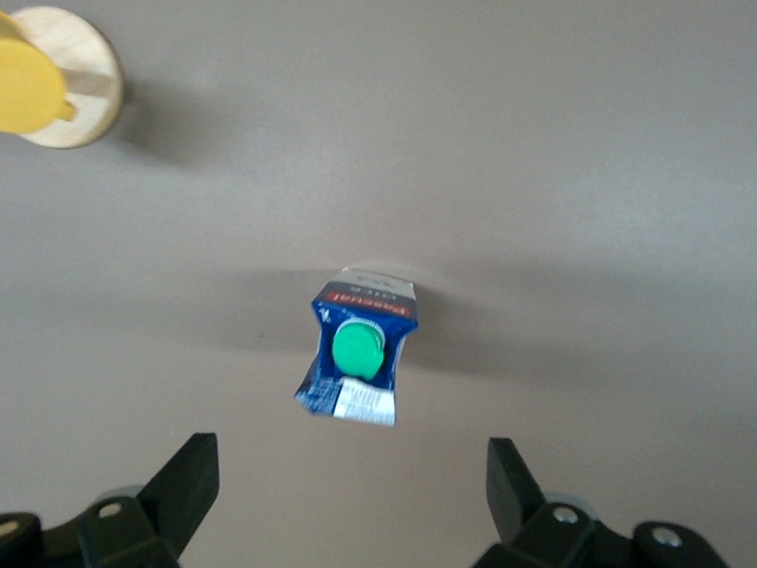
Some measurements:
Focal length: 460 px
* **the green cap at pixel (358, 342) real width:** 1.3 in
